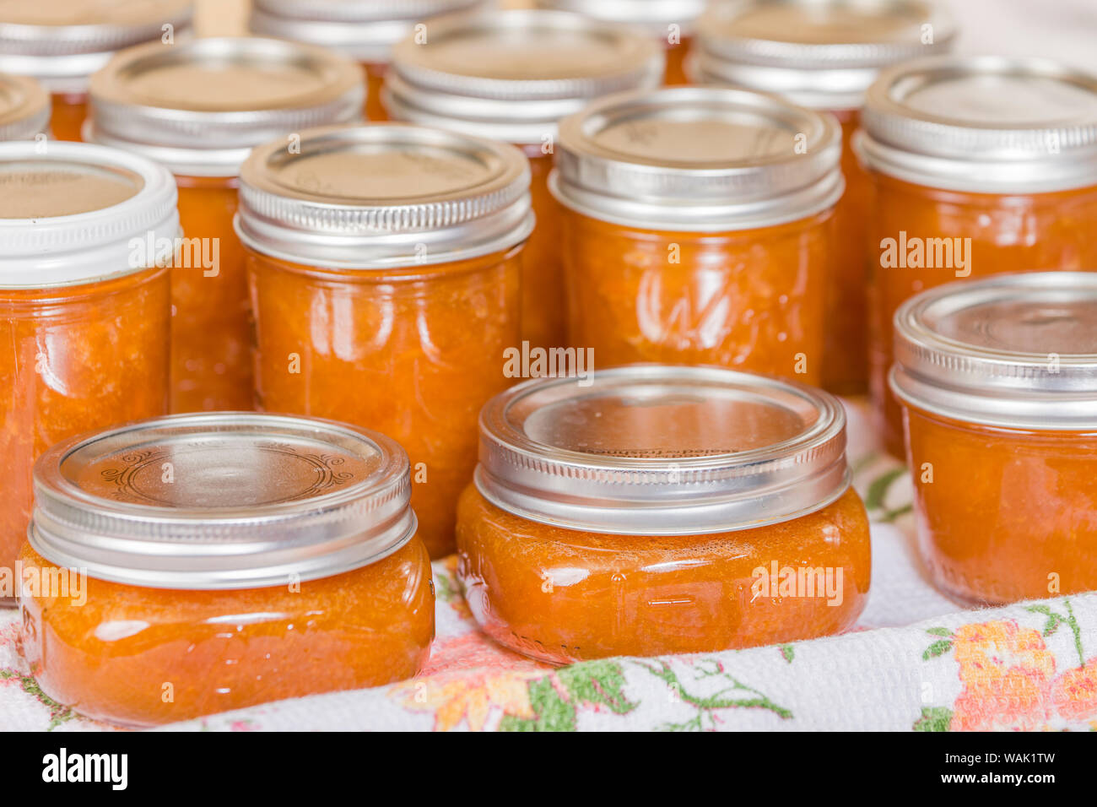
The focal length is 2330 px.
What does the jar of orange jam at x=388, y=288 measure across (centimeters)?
Around 6.7 centimetres, I'd say.

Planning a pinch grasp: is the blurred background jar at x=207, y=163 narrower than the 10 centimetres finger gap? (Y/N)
Y

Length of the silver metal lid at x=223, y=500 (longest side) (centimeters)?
About 8.3 centimetres, I think.

